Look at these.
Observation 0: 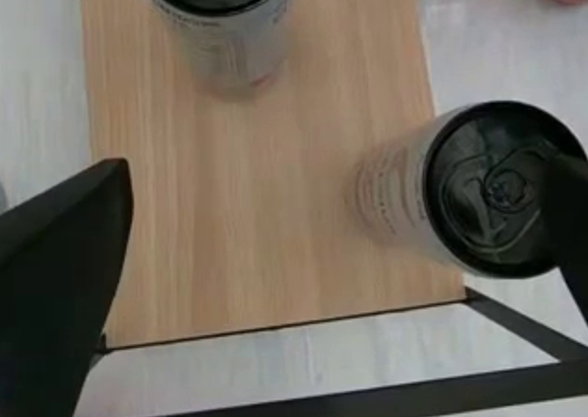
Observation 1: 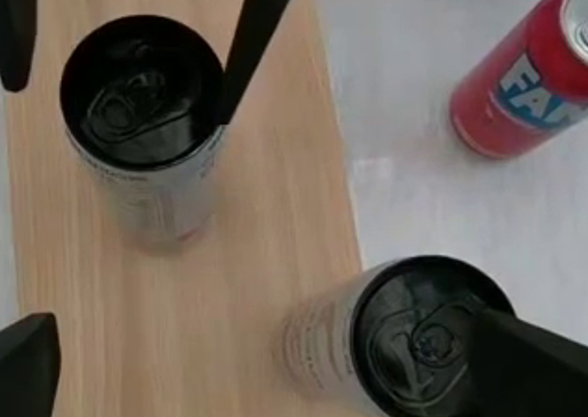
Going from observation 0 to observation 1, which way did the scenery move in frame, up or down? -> down
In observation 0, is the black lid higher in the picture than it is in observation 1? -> yes
